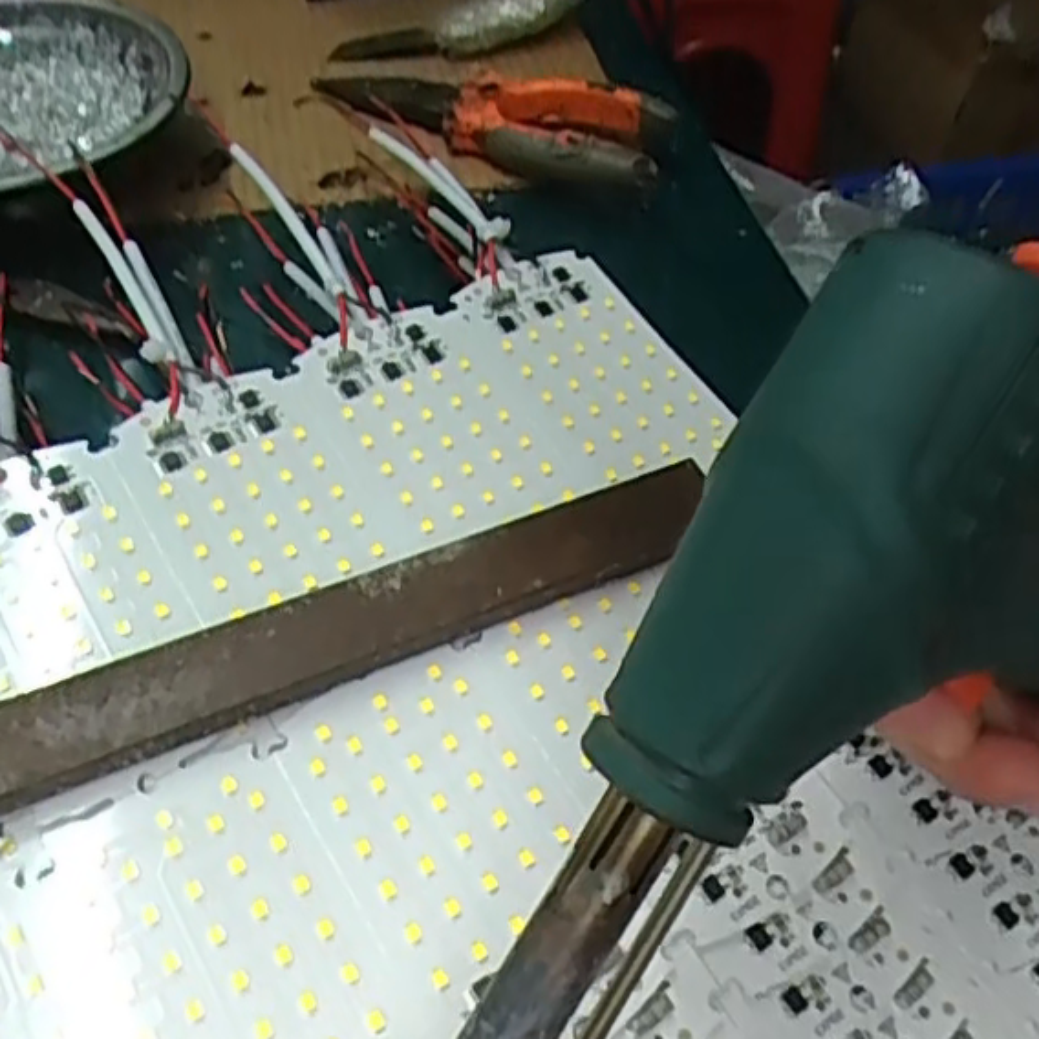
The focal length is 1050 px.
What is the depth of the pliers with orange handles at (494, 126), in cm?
42.0
